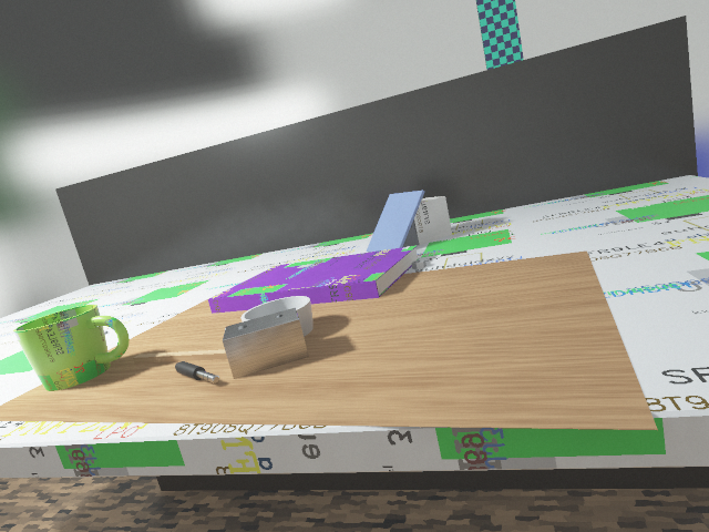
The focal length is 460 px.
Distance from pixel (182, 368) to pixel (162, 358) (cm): 7.0cm
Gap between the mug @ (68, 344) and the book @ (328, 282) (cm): 14.1cm
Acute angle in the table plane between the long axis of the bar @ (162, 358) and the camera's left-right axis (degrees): 23 deg
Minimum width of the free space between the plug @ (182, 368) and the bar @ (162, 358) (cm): 2.0cm
